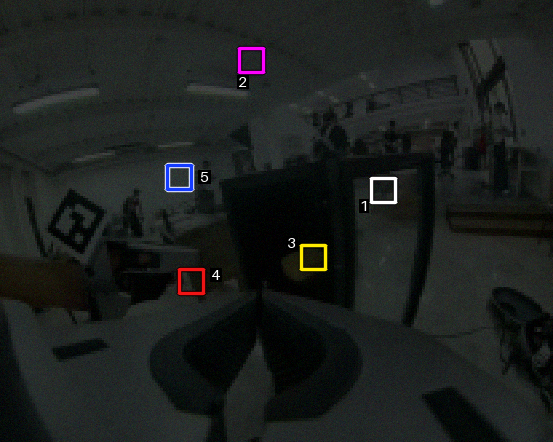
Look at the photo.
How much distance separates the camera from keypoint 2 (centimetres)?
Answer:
203 centimetres
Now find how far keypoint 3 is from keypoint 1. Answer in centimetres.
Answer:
36 centimetres
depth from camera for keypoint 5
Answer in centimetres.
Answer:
489 centimetres
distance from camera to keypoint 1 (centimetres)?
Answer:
36 centimetres
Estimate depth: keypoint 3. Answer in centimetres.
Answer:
63 centimetres
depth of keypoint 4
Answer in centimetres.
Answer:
118 centimetres
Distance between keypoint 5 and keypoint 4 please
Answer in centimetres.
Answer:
482 centimetres
